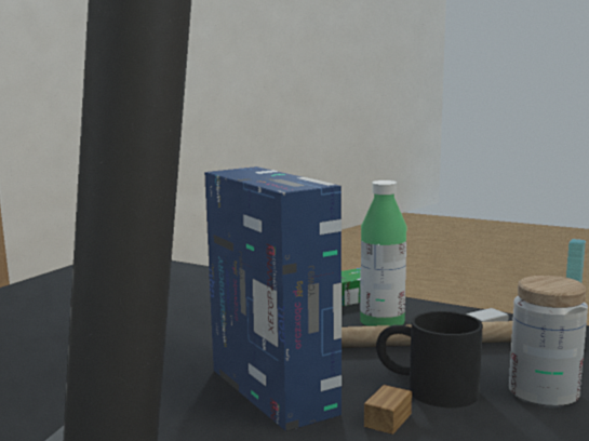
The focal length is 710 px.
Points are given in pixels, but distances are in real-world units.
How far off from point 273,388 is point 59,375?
272mm

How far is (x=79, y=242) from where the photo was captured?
1.191ft

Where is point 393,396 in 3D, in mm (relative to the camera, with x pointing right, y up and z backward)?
(94, -167, -676)

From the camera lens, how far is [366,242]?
2.981 feet

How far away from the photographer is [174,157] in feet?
1.207

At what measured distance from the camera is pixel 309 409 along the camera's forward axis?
2.194ft

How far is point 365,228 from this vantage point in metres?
0.907

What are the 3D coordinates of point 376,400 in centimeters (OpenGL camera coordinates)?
(7.7, -16.9, -66.8)

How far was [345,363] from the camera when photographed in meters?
0.812

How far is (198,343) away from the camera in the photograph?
0.876 meters

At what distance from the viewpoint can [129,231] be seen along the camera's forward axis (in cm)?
35.5

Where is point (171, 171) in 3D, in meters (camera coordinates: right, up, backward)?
(-0.064, 0.026, -0.367)

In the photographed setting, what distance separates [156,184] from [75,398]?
0.403 feet

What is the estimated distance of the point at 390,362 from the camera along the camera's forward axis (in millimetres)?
749
